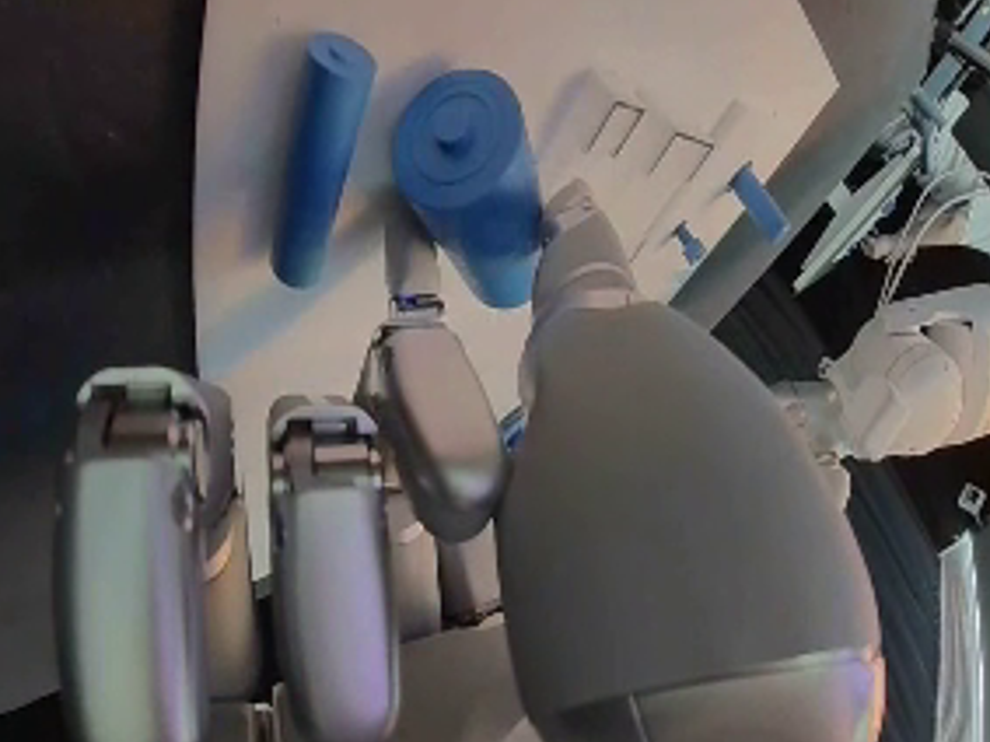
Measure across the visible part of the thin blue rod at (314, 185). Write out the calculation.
Actual span: about 4.9 cm
Opposite edges: (294, 288), (345, 38)
Apparent span = sqrt((345 - 294)^2 + (288 - 38)^2) = 255 px
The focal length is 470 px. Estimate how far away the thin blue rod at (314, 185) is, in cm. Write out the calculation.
Depth = focal length * actual span / apparent span = 470 * 4.9 / 255 = 9.0 cm
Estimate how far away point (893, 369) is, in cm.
33.2
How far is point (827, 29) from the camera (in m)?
0.218
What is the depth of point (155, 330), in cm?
10.9
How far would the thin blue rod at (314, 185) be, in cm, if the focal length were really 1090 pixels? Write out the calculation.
Depth = focal length * actual span / apparent span = 1090 * 4.9 / 255 = 20.9 cm
